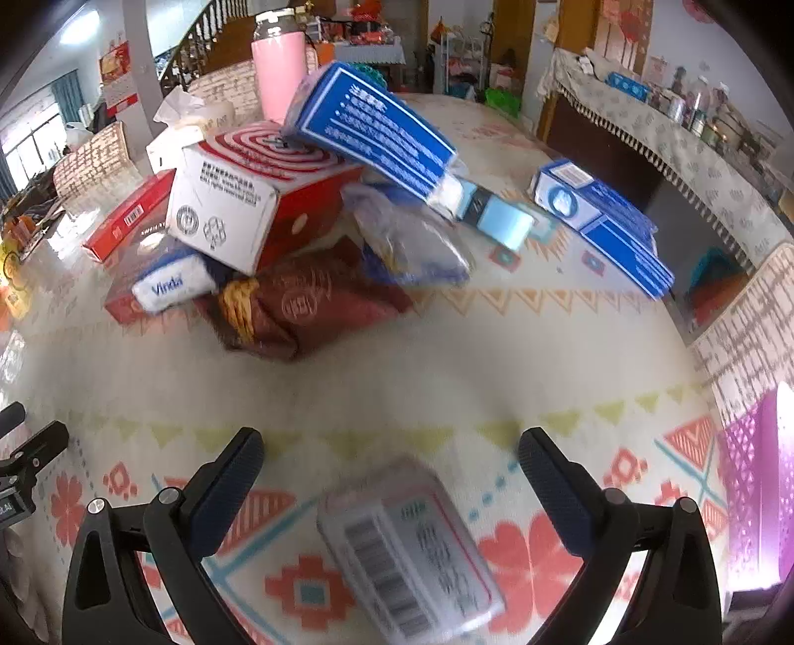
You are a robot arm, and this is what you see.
The width of the brown-red bag located at (308, 303) is 1.6 inches.
When the brown-red bag located at (308, 303) and the red-and-white box located at (248, 199) are compared by distance to the camera, the closer is the red-and-white box.
Of the barcode located at (388, 576) and the blue box located at (372, 134), the lower depth value goes to the barcode.
